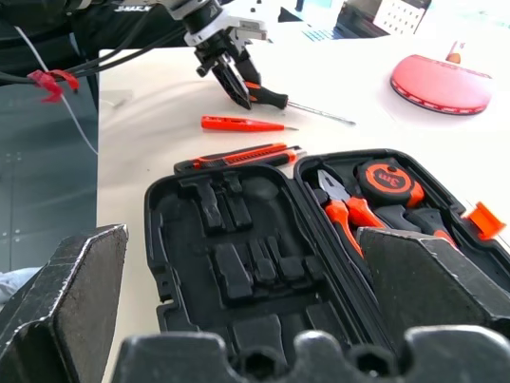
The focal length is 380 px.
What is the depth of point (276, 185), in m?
0.354
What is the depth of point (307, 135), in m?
0.434
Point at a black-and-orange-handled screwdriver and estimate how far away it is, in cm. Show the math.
Pixel: (276, 154)
Edges: (180, 162), (305, 152)
Span in pixels = sqrt((305 - 180)**2 + (162 - 152)**2) = 125 px
Real span ~ 13.6 cm
Depth = focal length * real span / span in pixels = 380 * 13.6 / 125 = 41.3 cm
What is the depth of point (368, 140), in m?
0.426
